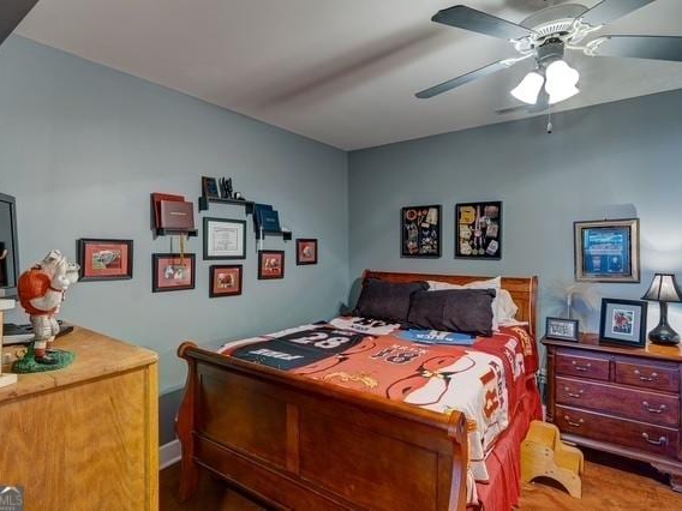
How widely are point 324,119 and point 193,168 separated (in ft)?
3.94

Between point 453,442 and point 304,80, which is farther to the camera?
point 304,80

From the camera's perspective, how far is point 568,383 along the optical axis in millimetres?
2725

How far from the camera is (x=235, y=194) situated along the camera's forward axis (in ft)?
10.0

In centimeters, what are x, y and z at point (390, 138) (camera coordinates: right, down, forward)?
(50, -119, 387)

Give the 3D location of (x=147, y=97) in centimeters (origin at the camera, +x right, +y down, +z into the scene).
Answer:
(-130, -106, 252)

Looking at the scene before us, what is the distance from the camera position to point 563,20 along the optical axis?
157cm

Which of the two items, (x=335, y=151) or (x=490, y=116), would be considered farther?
(x=335, y=151)

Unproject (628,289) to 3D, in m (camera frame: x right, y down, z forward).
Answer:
(2.15, 0.26, 2.89)

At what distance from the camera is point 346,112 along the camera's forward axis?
3129 millimetres

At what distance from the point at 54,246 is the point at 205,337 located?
118cm

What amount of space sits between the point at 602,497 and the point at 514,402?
2.26ft

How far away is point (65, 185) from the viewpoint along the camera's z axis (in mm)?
2148

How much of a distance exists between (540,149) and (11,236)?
3619mm

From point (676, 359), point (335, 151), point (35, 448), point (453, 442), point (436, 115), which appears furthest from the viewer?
point (335, 151)

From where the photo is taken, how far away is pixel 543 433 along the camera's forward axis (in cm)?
250

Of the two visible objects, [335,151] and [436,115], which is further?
[335,151]

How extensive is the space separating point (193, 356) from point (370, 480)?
1.18 meters

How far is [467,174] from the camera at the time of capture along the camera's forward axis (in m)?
3.61

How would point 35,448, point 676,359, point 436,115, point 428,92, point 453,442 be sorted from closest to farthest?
point 35,448 < point 453,442 < point 428,92 < point 676,359 < point 436,115

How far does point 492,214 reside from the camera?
11.4 feet

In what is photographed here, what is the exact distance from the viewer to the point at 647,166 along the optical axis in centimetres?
283

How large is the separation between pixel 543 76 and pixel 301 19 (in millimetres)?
1198
